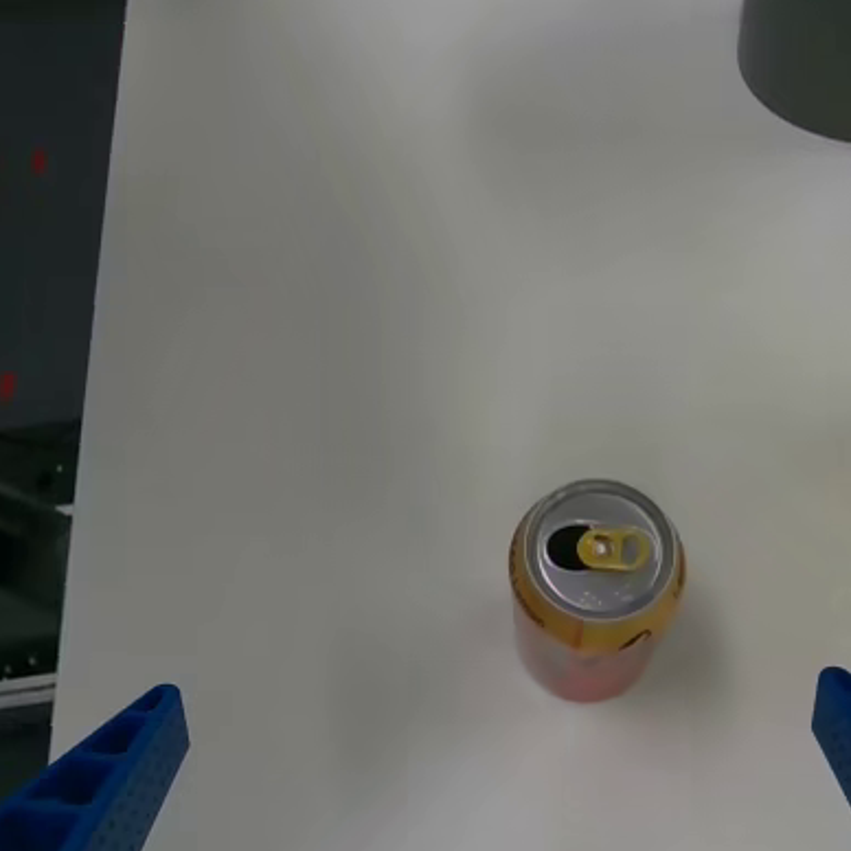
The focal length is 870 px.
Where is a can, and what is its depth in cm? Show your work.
Location: (591, 584)
Opposite edges: (514, 591), (681, 591)
Size in pixels = 681 - 514 = 167 px
True size: about 6.0 cm
Depth = focal length * true size / size in pixels = 870 * 6.0 / 167 = 31.3 cm
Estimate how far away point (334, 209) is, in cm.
54.6
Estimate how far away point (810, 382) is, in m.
0.48
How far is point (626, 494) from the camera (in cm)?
31.9
